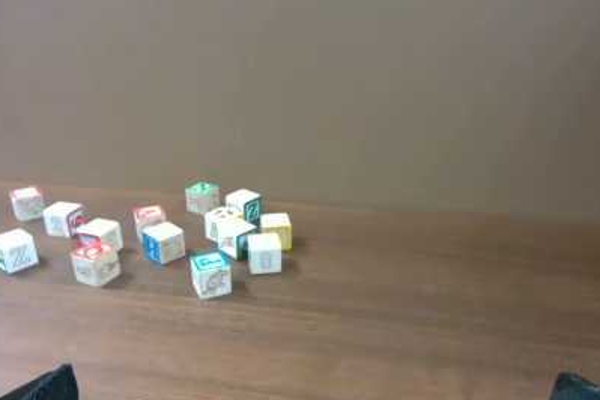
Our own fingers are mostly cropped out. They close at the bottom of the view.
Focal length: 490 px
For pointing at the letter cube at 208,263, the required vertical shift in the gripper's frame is down.
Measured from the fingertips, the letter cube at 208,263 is 0.352 m away.
